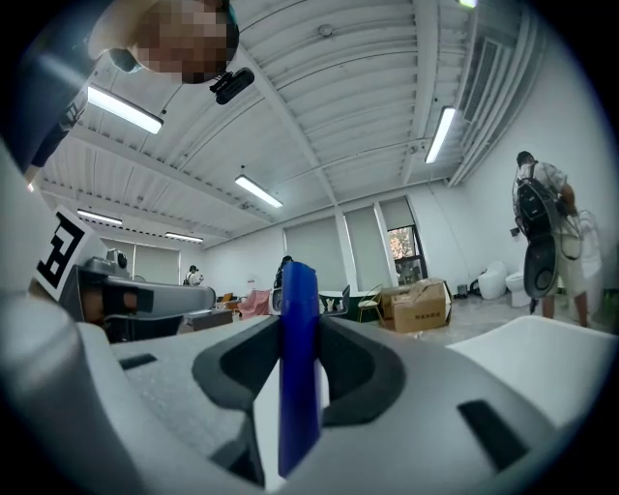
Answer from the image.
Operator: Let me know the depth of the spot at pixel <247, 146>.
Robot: The depth is 1698 mm.
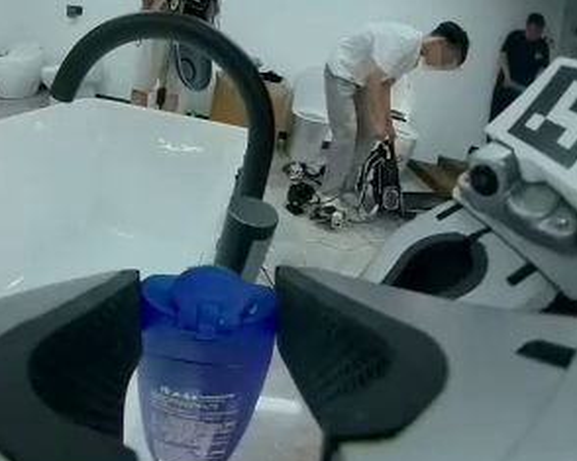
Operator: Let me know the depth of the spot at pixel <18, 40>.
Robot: The depth is 1991 mm.
